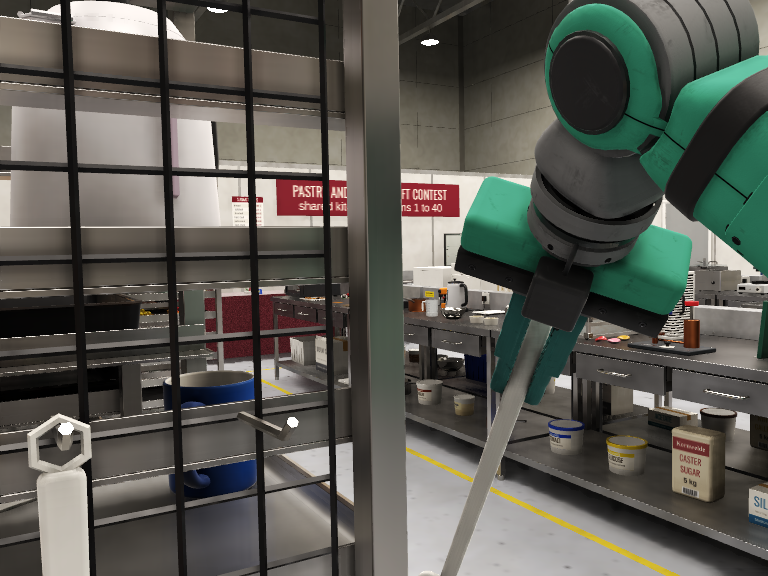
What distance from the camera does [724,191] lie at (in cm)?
27.2

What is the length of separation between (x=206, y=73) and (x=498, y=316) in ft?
14.04

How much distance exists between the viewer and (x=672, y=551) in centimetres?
291.9

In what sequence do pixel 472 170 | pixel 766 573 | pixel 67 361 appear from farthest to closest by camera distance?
pixel 472 170
pixel 766 573
pixel 67 361

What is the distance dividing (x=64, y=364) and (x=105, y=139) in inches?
13.29

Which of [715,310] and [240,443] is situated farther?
[715,310]

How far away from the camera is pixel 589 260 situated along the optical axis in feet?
1.22

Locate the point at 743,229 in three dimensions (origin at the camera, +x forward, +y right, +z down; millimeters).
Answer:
(271, 144, -23)

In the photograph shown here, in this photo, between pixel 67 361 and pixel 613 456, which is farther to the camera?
pixel 613 456

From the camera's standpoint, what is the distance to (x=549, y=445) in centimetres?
385.8

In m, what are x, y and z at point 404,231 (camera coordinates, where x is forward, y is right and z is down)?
(10.053, 0.305, -0.840)

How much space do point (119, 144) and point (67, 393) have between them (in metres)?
0.54

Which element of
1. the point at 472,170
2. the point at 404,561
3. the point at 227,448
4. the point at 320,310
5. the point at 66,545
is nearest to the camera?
the point at 66,545

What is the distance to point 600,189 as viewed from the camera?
0.33 metres

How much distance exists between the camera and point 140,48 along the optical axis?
1.122ft

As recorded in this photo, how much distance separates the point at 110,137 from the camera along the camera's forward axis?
17.90 inches

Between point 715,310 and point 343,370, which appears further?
point 343,370

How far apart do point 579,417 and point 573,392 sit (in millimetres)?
159

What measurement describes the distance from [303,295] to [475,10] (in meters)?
18.16

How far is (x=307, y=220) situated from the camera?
30.452 feet

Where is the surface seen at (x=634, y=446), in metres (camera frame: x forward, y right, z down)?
(3.300, 1.222, 0.773)

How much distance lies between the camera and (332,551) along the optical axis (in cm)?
37.0

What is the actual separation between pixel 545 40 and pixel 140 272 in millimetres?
20653
